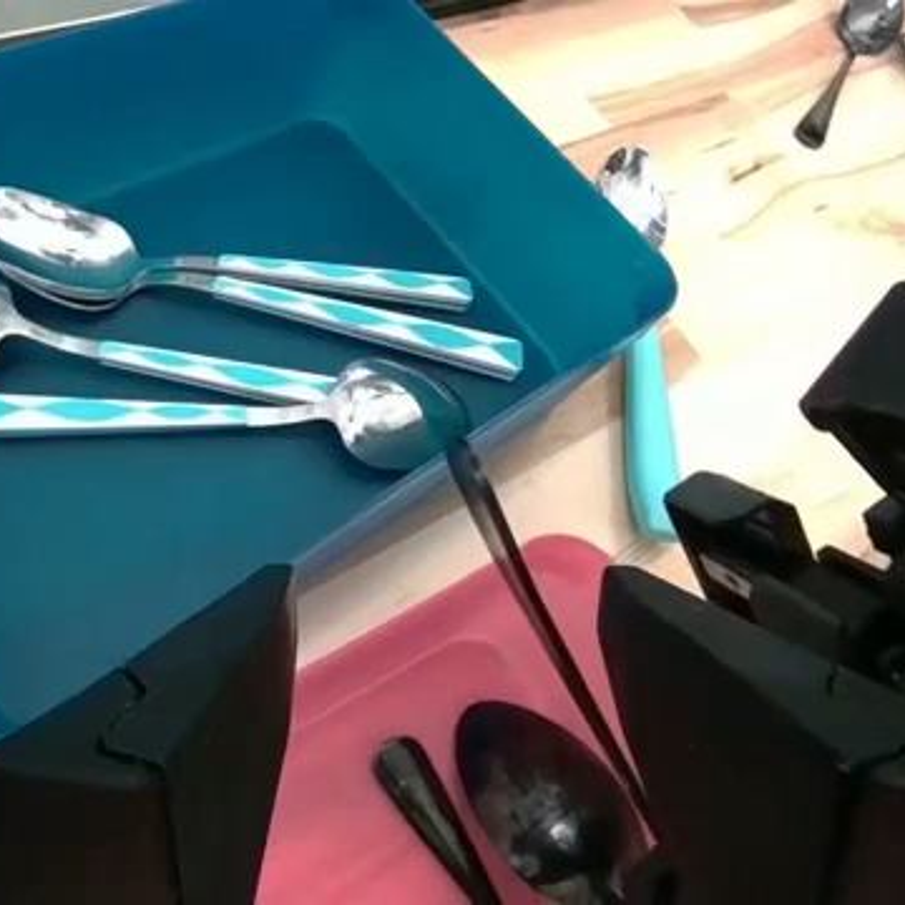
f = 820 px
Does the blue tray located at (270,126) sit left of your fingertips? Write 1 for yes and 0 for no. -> 1
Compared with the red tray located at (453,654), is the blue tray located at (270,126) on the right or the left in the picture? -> Left.
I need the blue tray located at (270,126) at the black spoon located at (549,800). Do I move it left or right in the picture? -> Right.
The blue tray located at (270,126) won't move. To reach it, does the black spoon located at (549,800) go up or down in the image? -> Up.
